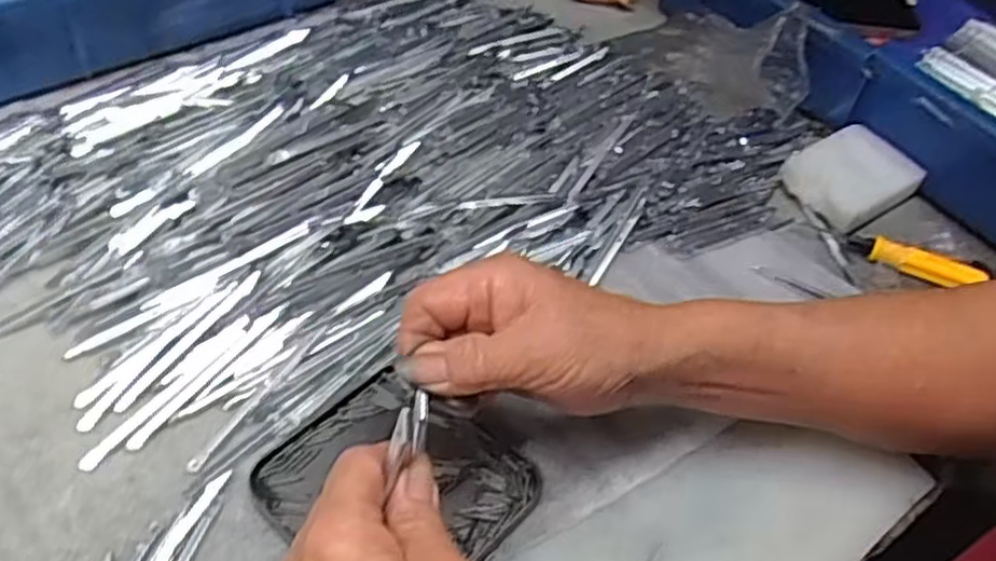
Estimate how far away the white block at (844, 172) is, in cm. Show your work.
Endpoints: (808, 145), (889, 210)
Actual span ≈ 6.9 cm
Apparent span = √((889 - 808)² + (210 - 145)²) = 104 px
Focal length ≈ 810 px
Depth = focal length × actual span / apparent span = 810 × 6.9 / 104 = 53.7 cm
